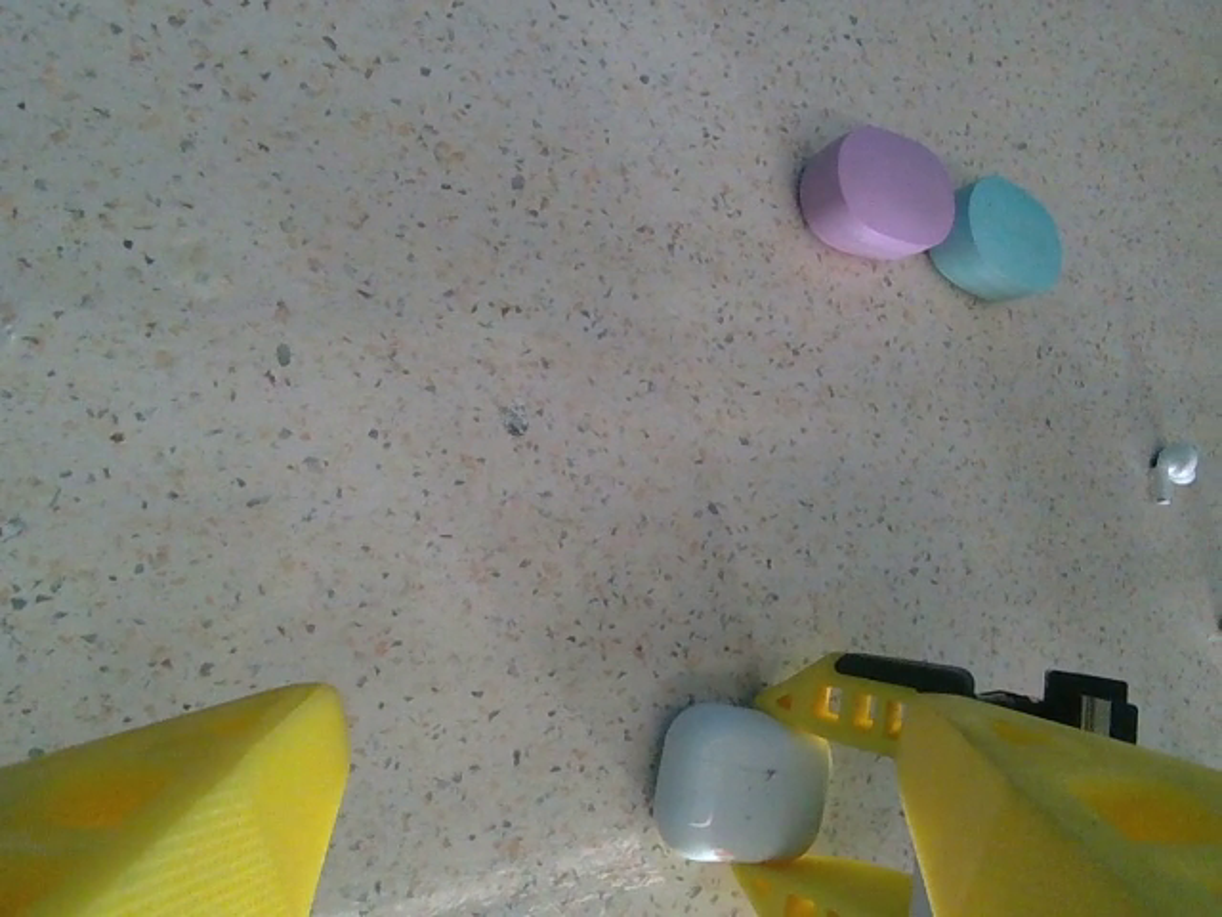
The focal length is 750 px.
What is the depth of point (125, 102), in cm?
17.5
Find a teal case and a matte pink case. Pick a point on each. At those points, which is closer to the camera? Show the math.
Teal case: at (999, 237), depth ~ 28.7 cm
Matte pink case: at (877, 191), depth ~ 25.6 cm
Depths: 25.6 < 28.7
Answer: matte pink case
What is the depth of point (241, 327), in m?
0.183
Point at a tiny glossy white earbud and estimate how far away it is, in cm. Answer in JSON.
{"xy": [1175, 467], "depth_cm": 36.3}
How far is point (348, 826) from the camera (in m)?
0.185
